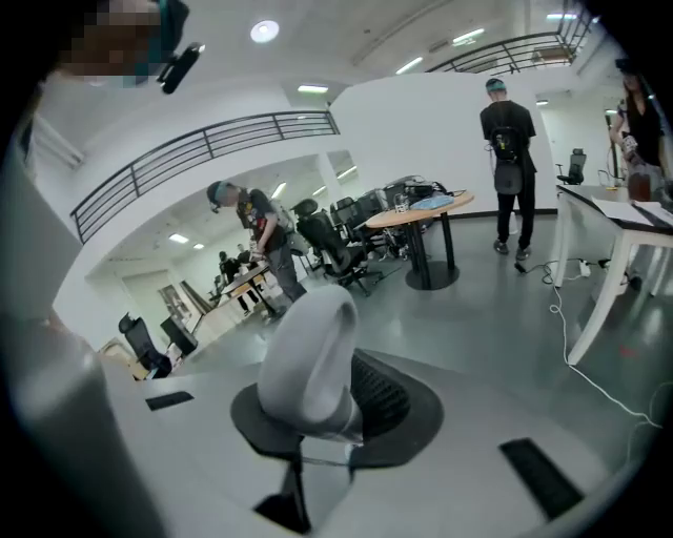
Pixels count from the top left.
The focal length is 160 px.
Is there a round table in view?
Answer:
yes
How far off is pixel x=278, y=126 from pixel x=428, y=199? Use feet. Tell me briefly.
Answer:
Estimated: 13.2 ft.
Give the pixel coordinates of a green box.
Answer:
No green box in view, so I can't say.
